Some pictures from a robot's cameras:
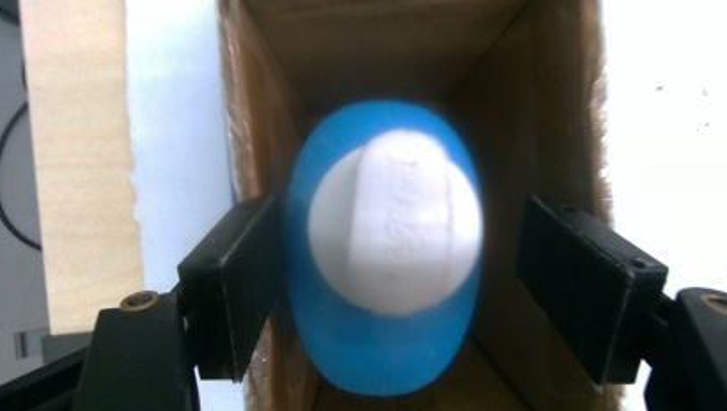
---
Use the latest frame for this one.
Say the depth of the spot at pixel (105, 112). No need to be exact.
283 millimetres
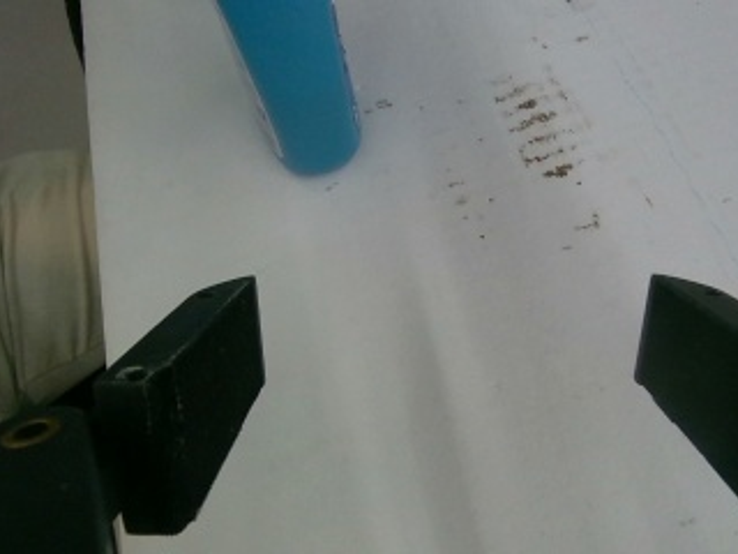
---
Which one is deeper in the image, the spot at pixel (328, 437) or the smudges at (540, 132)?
The smudges at (540, 132)
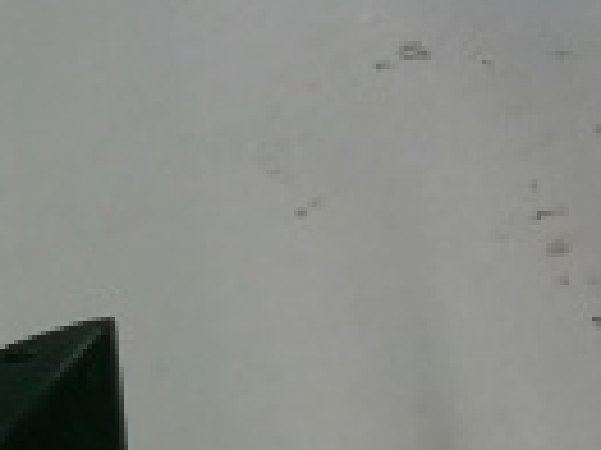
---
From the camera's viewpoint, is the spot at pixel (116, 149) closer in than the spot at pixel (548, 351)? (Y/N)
N
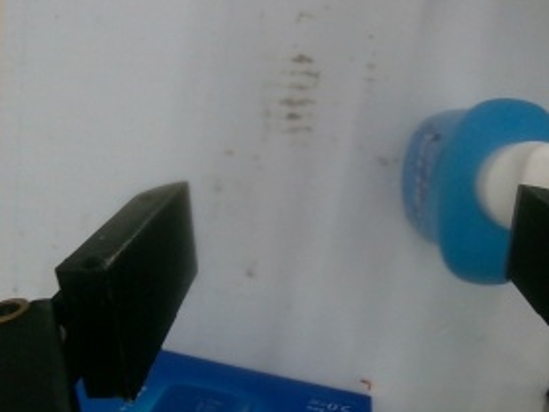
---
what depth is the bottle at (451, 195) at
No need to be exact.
173 millimetres
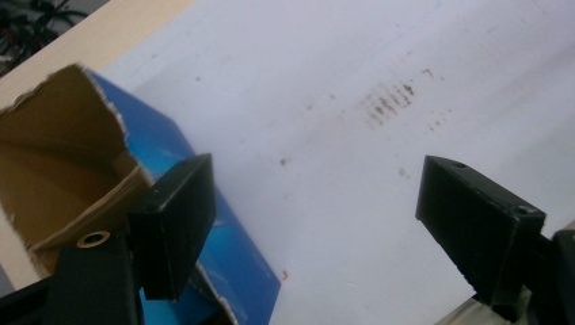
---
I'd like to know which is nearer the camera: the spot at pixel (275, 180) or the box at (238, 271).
The box at (238, 271)
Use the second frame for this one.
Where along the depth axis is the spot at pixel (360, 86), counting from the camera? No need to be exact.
288 millimetres
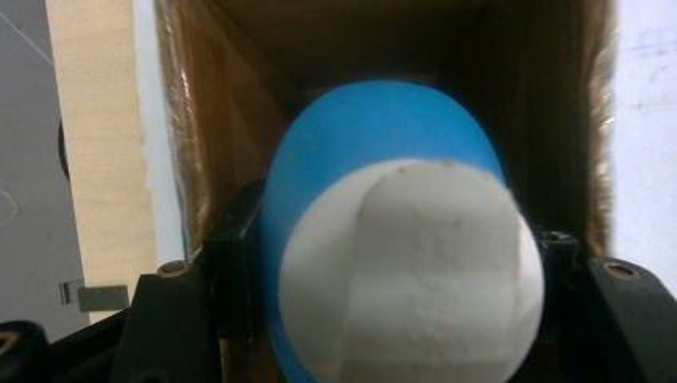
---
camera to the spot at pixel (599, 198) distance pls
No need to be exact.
78 millimetres
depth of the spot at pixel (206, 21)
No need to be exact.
102 millimetres
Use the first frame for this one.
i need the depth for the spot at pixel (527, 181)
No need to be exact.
142 millimetres
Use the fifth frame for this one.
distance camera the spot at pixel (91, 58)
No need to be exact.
410 millimetres
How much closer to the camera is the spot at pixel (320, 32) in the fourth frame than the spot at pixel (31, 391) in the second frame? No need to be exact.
103 millimetres
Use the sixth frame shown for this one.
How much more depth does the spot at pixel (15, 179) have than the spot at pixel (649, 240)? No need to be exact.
816 millimetres
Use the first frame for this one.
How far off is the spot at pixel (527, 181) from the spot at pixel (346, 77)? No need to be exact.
95 millimetres
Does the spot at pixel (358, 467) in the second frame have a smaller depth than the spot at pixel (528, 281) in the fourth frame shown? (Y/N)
N
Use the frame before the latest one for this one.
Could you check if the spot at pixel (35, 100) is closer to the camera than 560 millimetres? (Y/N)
Y
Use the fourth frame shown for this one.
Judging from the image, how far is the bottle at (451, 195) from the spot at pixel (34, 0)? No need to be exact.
379 millimetres
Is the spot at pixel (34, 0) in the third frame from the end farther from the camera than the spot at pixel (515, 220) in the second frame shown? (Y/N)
Y
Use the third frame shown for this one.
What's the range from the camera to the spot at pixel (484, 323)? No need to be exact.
248 millimetres
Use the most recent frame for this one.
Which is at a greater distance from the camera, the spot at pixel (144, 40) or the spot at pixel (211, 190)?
The spot at pixel (144, 40)
